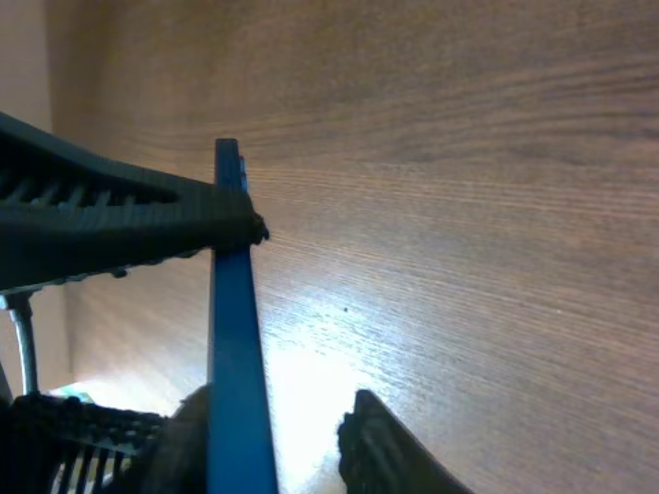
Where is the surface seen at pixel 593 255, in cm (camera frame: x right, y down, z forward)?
(11.0, 0.4, 19.6)

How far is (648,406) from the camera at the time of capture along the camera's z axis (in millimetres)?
189

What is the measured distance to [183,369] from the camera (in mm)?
452

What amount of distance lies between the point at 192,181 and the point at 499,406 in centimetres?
20.4

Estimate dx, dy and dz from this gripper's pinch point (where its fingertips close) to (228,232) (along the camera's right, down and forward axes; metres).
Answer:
(-0.010, -0.037, -0.014)

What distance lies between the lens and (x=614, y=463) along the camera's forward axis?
19.9 centimetres

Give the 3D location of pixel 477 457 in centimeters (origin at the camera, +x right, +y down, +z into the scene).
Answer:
(7.7, 11.1, 24.1)

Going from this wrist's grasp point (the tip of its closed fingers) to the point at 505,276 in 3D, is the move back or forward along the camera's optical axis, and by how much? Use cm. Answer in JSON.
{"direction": "forward", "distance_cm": 12.6}

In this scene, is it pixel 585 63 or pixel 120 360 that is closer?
pixel 585 63

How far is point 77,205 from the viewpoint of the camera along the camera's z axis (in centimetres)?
7.8

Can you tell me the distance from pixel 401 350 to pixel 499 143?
126 millimetres

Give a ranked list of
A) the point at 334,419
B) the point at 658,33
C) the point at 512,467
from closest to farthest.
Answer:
the point at 658,33 < the point at 512,467 < the point at 334,419

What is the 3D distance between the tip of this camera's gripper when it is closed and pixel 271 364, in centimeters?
26.6

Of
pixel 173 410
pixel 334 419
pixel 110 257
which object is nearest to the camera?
pixel 110 257

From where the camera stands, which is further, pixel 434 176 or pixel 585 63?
pixel 434 176

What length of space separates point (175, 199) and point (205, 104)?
1.071 feet

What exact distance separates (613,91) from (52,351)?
83.8cm

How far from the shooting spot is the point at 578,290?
201 mm

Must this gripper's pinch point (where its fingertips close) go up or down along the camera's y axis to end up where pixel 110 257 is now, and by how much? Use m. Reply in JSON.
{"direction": "up", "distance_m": 0.033}

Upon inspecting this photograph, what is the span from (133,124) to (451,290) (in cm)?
39.6

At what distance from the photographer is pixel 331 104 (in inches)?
11.09

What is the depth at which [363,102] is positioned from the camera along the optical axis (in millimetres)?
265

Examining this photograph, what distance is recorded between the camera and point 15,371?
689 millimetres

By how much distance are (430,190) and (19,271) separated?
209 mm

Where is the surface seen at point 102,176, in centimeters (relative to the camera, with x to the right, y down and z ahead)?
(-4.4, -1.4, 8.2)

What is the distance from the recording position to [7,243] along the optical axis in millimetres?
60

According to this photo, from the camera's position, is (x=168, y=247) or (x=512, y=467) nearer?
(x=168, y=247)
